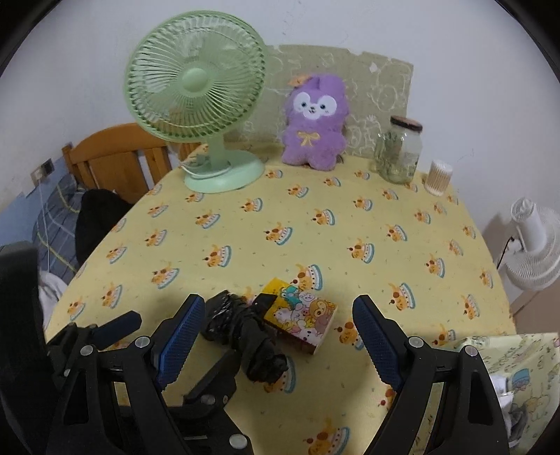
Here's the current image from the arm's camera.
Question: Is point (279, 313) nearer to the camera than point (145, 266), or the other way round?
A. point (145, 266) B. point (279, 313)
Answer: B.

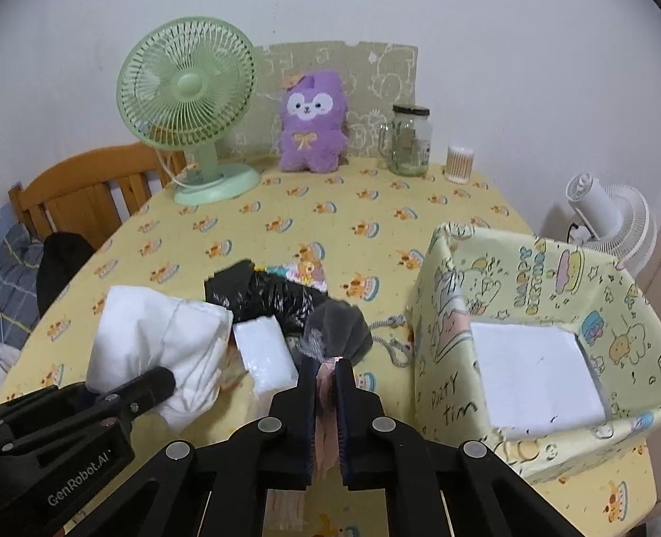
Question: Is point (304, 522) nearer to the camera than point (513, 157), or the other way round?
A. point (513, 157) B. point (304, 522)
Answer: B.

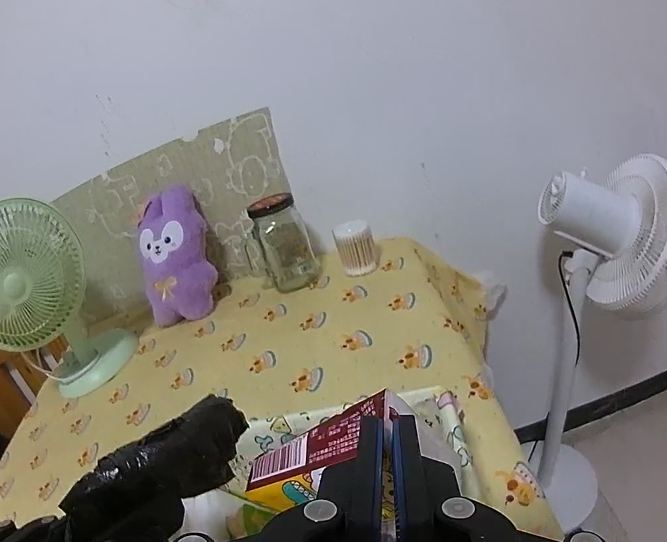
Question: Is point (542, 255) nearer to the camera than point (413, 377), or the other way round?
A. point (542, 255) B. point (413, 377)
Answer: B.

